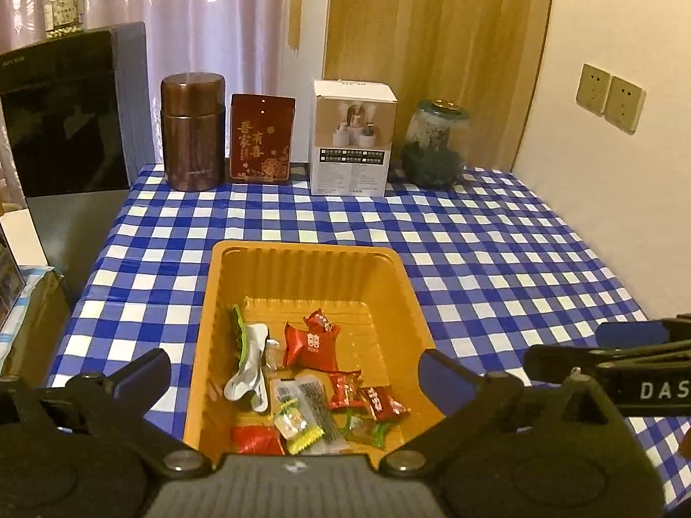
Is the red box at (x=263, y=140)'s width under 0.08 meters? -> No
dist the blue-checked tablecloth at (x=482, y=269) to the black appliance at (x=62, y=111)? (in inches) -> 35.1 inches
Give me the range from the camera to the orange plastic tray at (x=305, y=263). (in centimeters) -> 44.4 centimeters
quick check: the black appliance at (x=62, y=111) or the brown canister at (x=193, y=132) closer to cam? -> The brown canister
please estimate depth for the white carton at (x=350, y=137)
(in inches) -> 23.8 inches
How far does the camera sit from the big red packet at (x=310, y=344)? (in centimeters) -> 36.8 centimeters
